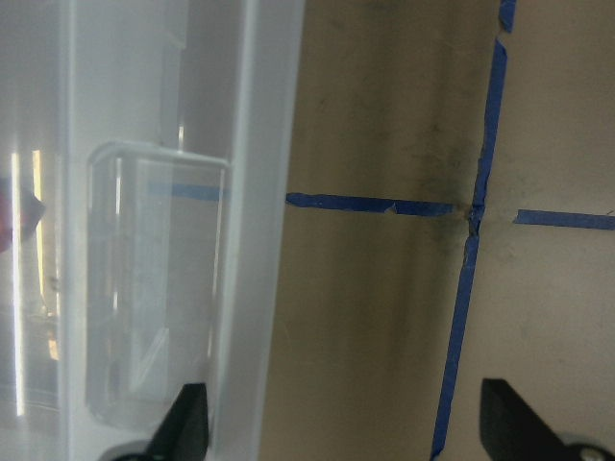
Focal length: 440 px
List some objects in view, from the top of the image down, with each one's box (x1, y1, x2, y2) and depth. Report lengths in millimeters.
blue tape strip: [430, 40, 507, 460], 296 mm
blue tape strip: [286, 193, 455, 217], 309 mm
blue tape strip: [513, 209, 615, 230], 314 mm

